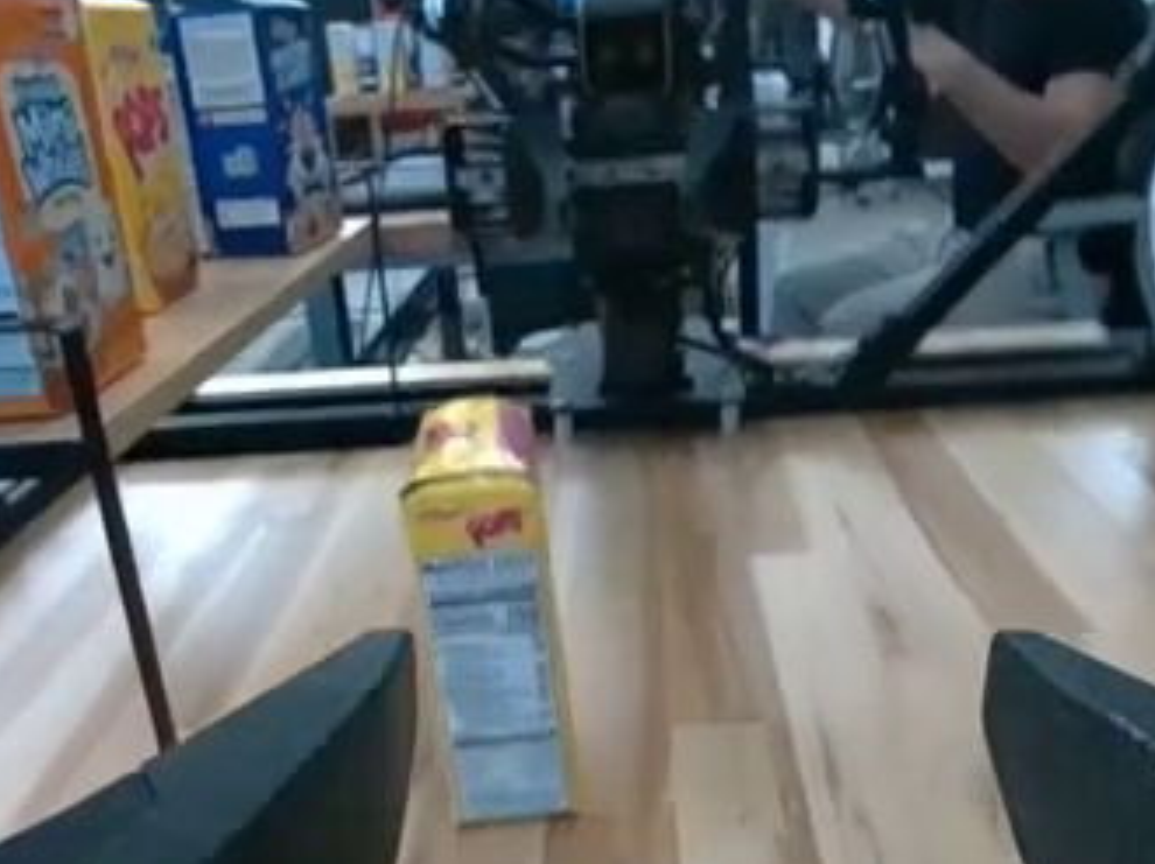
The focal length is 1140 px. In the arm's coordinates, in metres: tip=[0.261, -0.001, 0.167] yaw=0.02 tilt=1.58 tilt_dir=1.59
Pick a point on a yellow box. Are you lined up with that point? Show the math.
Yellow box: pixel (484, 606)
Where the gripper would land, going straight down: below the picture
Gap right in the picture ~ -0.056 m
Gap up in the picture ~ 0.219 m
Picture right, in the arm's axes = (cos(yaw), sin(yaw)) = (cos(0.02), sin(0.02)) = (1.000, 0.020)
Picture up, in the arm's axes = (-sin(yaw), cos(yaw)) = (-0.020, 1.000)
Move = gap right * picture right + gap up * picture up = -0.056 * (1.000, 0.020) + 0.219 * (-0.020, 1.000) = (-0.060, 0.218) m
Goal = tip + move = (0.261, -0.001) + (-0.060, 0.218) = (0.201, 0.217) m
Distance to move = sqrt((-0.060)**2 + 0.218**2) = 0.226 m
Lined up (within 0.02 m)? 0.226 >= 0.02, so no
